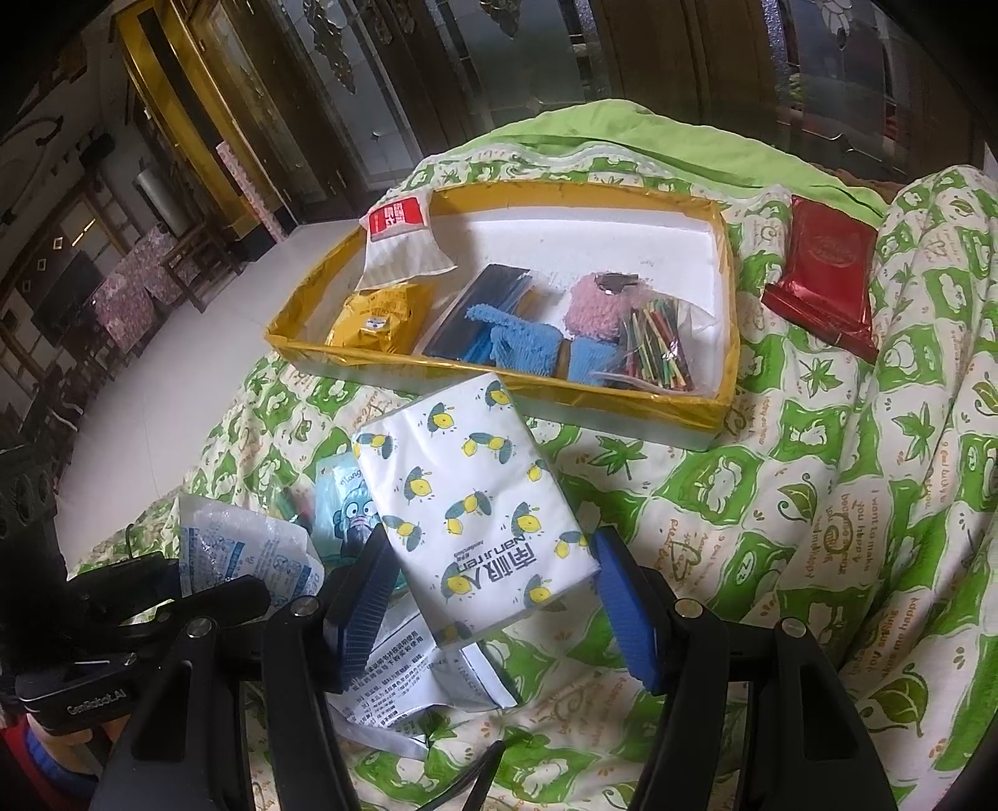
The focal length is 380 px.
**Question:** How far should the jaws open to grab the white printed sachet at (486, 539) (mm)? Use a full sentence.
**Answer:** The width across the white printed sachet at (486, 539) works out to 52 millimeters.

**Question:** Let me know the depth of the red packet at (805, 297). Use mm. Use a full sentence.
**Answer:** The red packet at (805, 297) sits 163 millimeters from the camera.

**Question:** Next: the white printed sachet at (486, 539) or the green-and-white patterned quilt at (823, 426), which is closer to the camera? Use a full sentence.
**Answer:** When the white printed sachet at (486, 539) and the green-and-white patterned quilt at (823, 426) are compared by distance to the camera, the closer is the white printed sachet.

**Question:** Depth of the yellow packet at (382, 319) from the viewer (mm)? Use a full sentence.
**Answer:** Measured from the camera, the yellow packet at (382, 319) is 231 millimeters away.

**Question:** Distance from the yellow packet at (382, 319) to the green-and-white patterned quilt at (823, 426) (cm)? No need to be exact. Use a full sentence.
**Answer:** In the real scene, the green-and-white patterned quilt at (823, 426) and the yellow packet at (382, 319) are separated by 26 centimeters, point to point.

